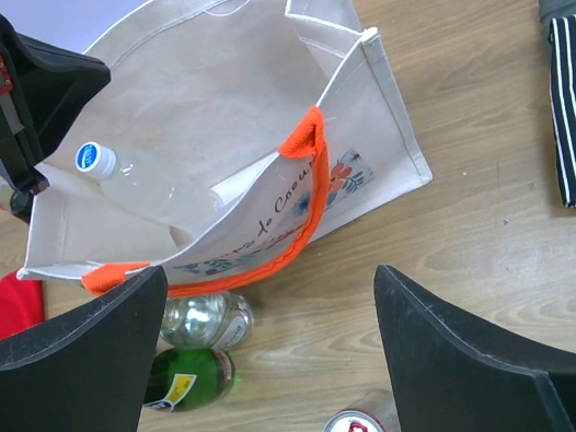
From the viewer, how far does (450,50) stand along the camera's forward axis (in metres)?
0.519

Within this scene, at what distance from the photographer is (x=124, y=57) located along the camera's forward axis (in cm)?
37.6

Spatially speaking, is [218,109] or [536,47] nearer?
[218,109]

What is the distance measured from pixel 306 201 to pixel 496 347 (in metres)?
0.291

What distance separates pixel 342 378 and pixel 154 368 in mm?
197

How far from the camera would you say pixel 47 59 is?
0.234 metres

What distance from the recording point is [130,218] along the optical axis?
0.454 m

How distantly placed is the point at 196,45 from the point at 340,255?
0.890 feet

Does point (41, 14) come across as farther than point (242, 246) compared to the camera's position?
Yes

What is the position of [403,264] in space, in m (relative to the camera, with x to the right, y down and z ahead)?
(0.127, 0.053, 0.474)

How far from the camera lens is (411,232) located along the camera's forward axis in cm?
48.0

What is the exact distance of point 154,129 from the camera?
441mm

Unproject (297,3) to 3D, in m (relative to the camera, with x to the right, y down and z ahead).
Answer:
(0.007, -0.153, 0.311)

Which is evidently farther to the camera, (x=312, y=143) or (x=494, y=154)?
(x=494, y=154)

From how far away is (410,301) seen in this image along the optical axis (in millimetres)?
108

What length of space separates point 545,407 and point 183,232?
514mm

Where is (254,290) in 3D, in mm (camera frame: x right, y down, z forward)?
(-41, 92, 528)

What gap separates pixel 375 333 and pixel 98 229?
0.304 m

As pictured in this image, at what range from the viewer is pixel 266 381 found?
0.493 metres

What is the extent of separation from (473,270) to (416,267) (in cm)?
5.7

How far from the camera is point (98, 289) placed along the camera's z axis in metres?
0.306

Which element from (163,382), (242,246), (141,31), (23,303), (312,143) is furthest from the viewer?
(23,303)

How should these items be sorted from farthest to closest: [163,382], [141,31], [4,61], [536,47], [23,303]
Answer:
[23,303]
[536,47]
[163,382]
[141,31]
[4,61]
